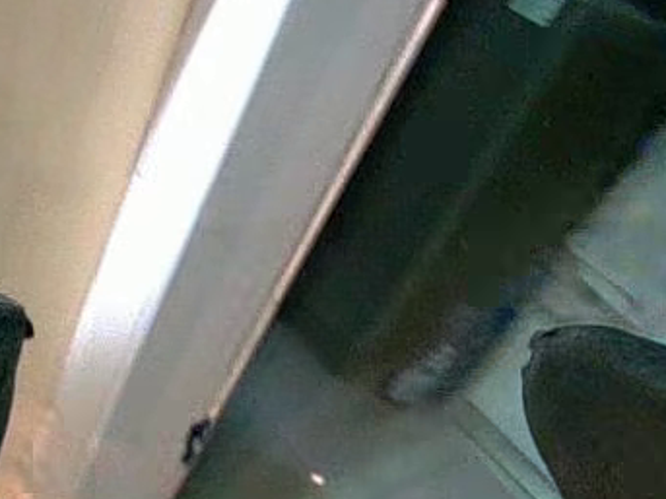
Question: Which one is closer to the lens, point (x=268, y=197) or point (x=65, y=482), in this image?
Answer: point (x=268, y=197)

Question: Point (x=197, y=301) nearer to the lens than point (x=164, y=66)? Return a boolean.
Answer: false

Question: What's the depth to point (x=47, y=138)?
Answer: 518 mm

Question: What's the distance to point (x=131, y=167) from the camera position?
Answer: 587 mm

Question: Let me know the depth of point (x=152, y=82).
Answer: 551 mm

Question: Work out how far point (x=197, y=301) is from point (x=152, y=82).
Answer: 183 mm

